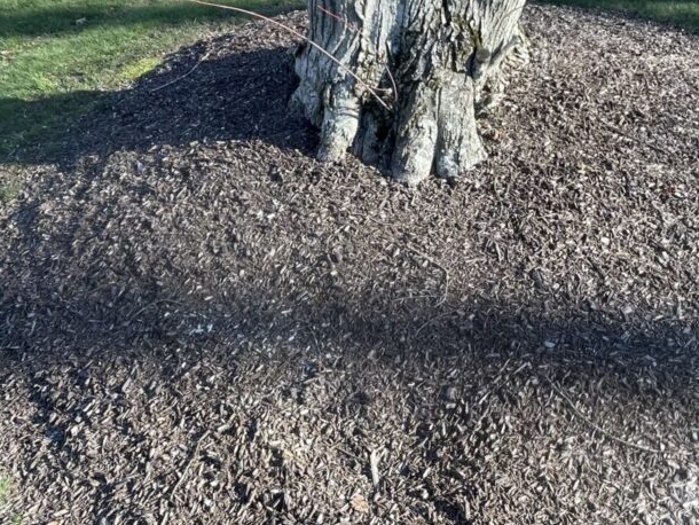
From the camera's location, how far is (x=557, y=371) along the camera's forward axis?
2540 mm

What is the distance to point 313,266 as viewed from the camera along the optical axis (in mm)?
2971

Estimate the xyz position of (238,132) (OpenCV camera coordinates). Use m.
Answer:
(-0.48, -0.57, 3.59)

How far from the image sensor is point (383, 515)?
2.27 meters

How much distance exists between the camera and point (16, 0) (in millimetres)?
6686

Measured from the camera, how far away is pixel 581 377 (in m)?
2.51

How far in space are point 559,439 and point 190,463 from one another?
1.19 meters

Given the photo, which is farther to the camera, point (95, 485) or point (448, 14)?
point (448, 14)

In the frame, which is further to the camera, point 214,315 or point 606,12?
point 606,12

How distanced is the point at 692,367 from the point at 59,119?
3816 mm

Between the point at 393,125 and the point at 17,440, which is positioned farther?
the point at 393,125

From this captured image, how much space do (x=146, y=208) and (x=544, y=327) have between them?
1747 mm

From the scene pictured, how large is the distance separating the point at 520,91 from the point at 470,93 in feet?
2.11

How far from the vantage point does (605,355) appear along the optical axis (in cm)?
257

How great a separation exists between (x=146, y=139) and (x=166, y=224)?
0.76 meters

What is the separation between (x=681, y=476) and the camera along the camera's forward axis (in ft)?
7.32

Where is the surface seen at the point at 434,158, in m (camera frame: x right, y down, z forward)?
(0.38, -0.43, 3.28)

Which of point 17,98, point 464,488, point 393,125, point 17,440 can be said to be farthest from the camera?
point 17,98

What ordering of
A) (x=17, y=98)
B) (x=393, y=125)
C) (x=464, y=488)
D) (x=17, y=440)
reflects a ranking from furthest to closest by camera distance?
(x=17, y=98) → (x=393, y=125) → (x=17, y=440) → (x=464, y=488)

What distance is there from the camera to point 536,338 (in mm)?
2649

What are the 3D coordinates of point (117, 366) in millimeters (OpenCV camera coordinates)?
(-824, 387, 2870)

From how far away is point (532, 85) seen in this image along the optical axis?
384 cm

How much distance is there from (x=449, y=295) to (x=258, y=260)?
76cm
